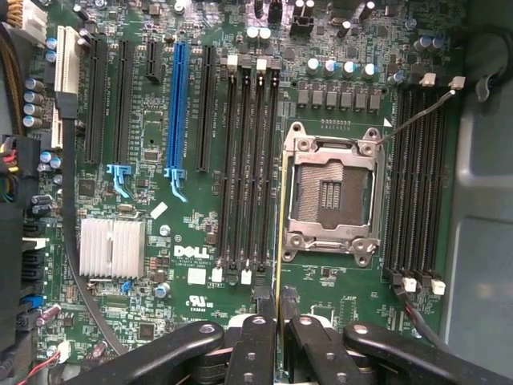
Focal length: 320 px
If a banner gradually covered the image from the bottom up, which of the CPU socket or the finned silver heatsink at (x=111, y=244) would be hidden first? the finned silver heatsink
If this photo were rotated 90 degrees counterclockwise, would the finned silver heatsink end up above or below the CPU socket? below
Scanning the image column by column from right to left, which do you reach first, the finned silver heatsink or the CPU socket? the CPU socket
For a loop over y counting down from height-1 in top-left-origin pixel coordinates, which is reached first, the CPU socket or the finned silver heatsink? the finned silver heatsink
